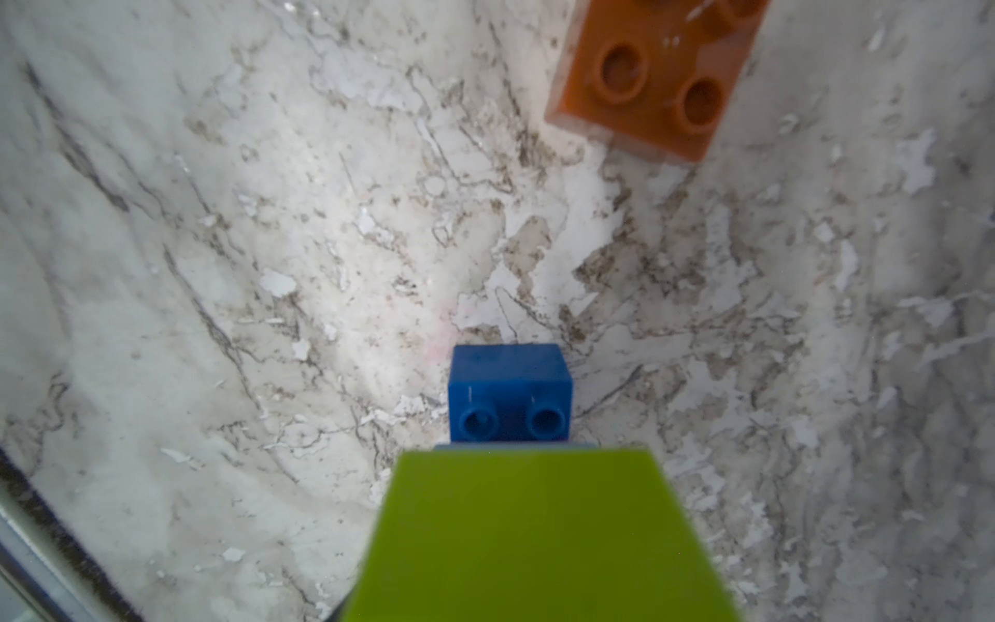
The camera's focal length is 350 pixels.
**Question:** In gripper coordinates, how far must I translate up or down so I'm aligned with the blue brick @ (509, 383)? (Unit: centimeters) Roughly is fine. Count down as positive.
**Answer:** -3

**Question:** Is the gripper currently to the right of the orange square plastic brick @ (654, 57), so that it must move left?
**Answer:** no

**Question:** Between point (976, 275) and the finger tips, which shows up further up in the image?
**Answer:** point (976, 275)

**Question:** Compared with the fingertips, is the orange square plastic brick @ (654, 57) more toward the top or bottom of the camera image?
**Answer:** top

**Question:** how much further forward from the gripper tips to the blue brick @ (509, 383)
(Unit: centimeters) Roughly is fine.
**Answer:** 1

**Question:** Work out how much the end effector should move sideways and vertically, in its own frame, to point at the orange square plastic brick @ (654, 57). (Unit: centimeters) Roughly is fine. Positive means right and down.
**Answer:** [3, -10]

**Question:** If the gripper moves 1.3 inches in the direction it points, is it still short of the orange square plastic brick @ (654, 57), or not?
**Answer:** no

